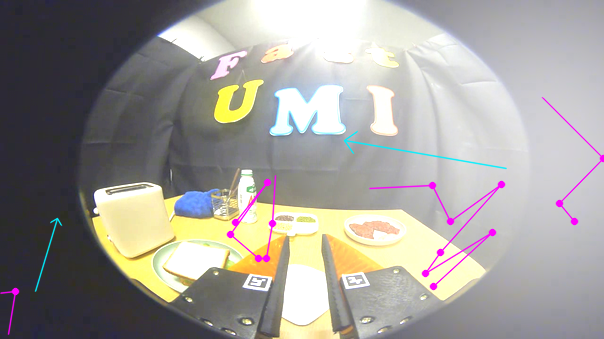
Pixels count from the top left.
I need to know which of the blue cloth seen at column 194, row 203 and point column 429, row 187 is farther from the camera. point column 429, row 187
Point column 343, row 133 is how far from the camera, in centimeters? 67.9 centimeters
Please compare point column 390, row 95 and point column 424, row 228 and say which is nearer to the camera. point column 424, row 228
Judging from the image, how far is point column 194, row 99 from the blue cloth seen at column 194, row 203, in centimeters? 90.5 centimeters
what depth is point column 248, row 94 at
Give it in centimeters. 72.1 centimeters
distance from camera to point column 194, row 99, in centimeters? 75.2 centimeters
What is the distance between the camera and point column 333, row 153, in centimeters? 69.5 centimeters
